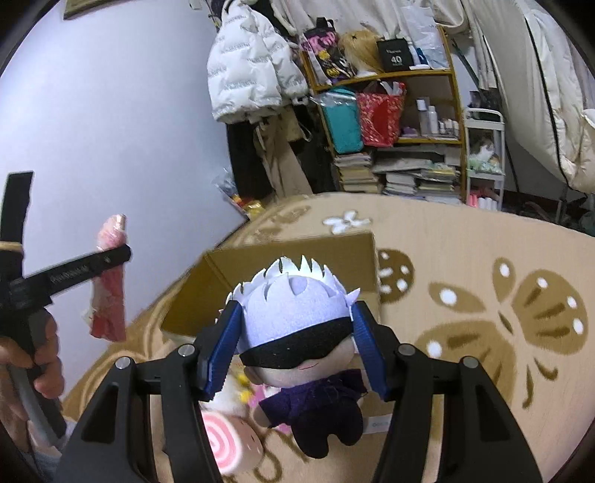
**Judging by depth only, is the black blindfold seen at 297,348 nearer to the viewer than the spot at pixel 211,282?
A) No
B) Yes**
B

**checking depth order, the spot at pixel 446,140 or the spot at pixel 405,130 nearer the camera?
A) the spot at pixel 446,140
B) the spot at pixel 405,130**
A

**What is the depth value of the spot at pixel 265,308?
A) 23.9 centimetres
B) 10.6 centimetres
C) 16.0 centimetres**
B

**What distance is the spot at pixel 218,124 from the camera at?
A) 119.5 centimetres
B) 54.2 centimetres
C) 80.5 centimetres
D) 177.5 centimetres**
A

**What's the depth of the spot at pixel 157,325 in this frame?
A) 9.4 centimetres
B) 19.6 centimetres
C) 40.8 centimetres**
C

